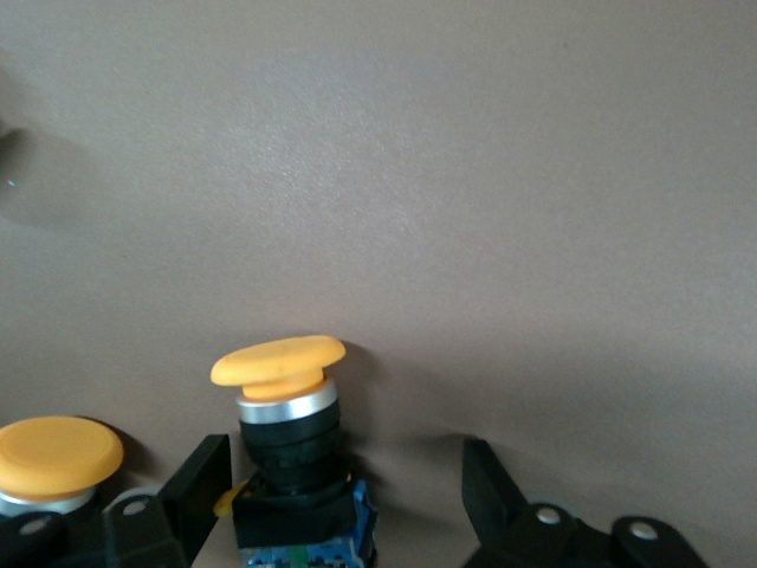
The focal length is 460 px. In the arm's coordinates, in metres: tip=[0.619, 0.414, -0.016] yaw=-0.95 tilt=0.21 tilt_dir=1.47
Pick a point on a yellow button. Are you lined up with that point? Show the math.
Yellow button: at (53, 456)
Where the gripper would land: (351, 452)
Error right in the picture ≈ -0.084 m
Error up in the picture ≈ 0.008 m
Picture right, in the arm's axes = (cos(yaw), sin(yaw)) = (cos(-0.95), sin(-0.95)) = (0.582, -0.813)
Picture up, in the arm's axes = (-sin(yaw), cos(yaw)) = (0.813, 0.582)
Move = error right · picture right + error up · picture up = -0.084 · (0.582, -0.813) + 0.008 · (0.813, 0.582) = (-0.042, 0.073) m
Goal = tip + move = (0.619, 0.414) + (-0.042, 0.073) = (0.577, 0.487) m
Distance to move = √((-0.042)² + 0.073²) = 0.084 m
Lined up (within 0.02 m)? 0.084 ≥ 0.02, so no
